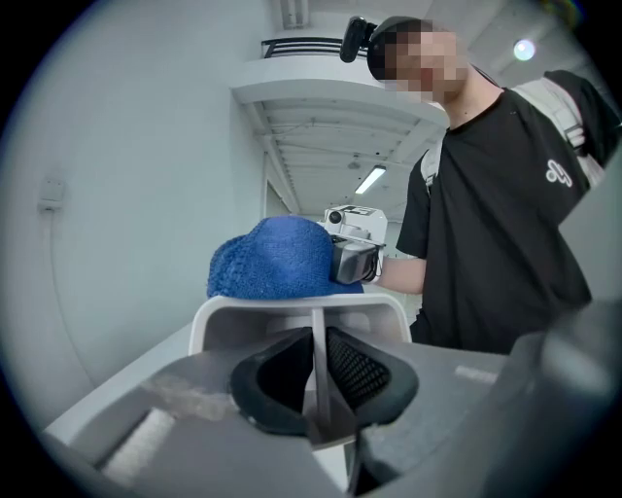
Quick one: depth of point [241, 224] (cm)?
129.5 cm
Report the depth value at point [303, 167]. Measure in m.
2.561 m
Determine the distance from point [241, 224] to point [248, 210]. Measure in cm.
20.7 cm
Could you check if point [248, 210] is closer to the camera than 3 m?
yes
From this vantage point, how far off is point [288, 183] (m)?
2.931 m
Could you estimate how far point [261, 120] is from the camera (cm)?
117.6 cm
